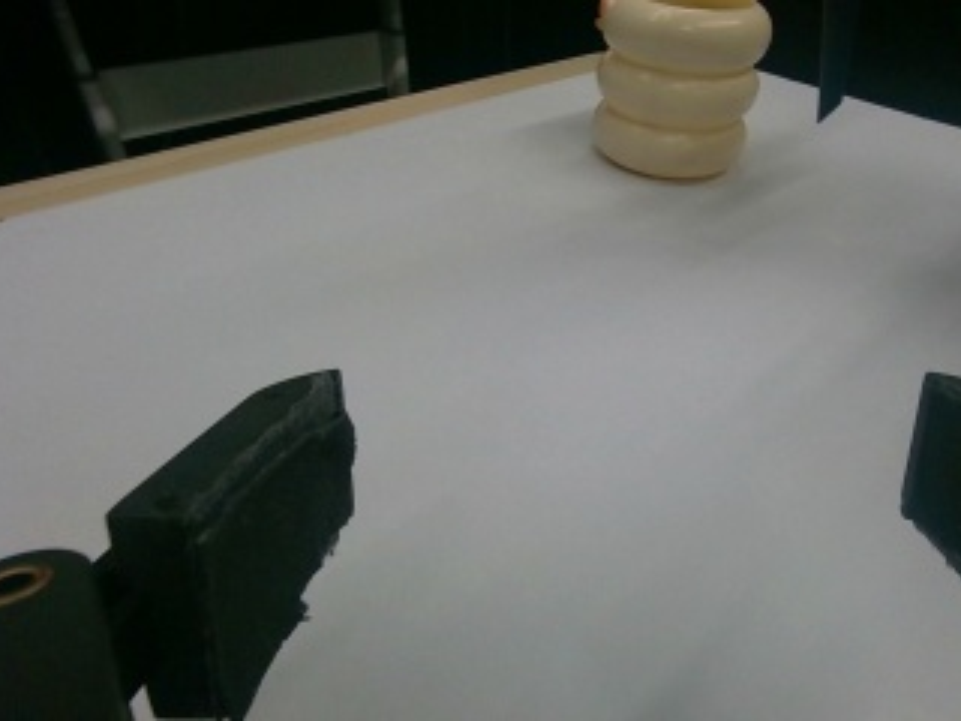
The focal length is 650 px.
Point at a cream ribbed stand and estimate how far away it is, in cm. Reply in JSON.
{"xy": [680, 82], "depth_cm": 37.8}
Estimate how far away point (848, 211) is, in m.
0.404
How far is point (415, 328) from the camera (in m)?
0.286
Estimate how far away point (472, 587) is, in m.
0.193
